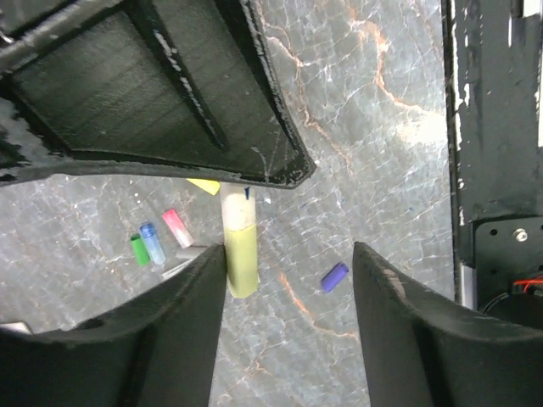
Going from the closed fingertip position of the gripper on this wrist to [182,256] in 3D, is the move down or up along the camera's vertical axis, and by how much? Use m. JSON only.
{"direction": "down", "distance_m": 0.034}

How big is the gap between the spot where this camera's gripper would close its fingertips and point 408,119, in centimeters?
19.6

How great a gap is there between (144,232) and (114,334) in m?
0.32

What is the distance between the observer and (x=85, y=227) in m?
0.40

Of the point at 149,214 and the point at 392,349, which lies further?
the point at 149,214

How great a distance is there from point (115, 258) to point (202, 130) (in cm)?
34.0

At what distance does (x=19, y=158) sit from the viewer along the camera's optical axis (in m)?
0.08

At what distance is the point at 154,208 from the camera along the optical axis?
370 millimetres

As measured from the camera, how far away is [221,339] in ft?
1.38

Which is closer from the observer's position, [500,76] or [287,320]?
[500,76]

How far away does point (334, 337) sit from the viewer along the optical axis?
0.39m

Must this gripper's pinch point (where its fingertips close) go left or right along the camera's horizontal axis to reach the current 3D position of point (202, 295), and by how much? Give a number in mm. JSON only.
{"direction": "left", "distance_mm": 27}

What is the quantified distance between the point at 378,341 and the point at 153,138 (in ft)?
0.28

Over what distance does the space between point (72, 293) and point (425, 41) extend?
447mm

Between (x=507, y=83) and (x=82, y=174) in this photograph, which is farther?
(x=507, y=83)

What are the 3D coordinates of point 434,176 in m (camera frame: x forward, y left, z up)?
(0.304, -0.139, 0.023)

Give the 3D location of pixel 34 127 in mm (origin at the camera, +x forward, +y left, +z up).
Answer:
(81, 51, 16)

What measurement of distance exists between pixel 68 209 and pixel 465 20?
15.76 inches

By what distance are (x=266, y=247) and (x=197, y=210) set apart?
76 millimetres

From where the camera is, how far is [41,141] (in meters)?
0.08

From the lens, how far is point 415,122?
0.29 meters

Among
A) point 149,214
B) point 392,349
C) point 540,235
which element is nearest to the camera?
point 392,349

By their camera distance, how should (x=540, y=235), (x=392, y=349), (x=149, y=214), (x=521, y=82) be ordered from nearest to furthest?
(x=392, y=349)
(x=521, y=82)
(x=540, y=235)
(x=149, y=214)

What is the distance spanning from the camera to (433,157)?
0.30m

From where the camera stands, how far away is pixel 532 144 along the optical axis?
27.6 centimetres

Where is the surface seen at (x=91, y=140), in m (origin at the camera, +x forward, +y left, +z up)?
(0.094, 0.045, 0.016)

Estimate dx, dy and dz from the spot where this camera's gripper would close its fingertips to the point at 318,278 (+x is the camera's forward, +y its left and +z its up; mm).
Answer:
(216, -40, -56)
